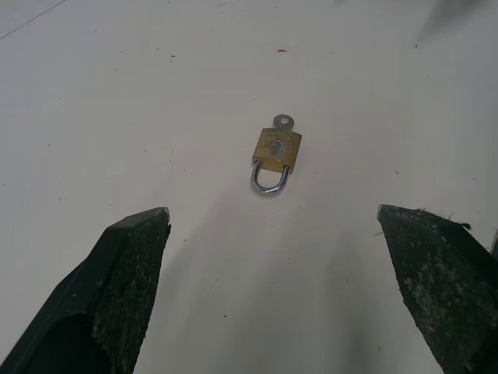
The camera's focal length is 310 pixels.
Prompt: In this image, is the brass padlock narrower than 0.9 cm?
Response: No

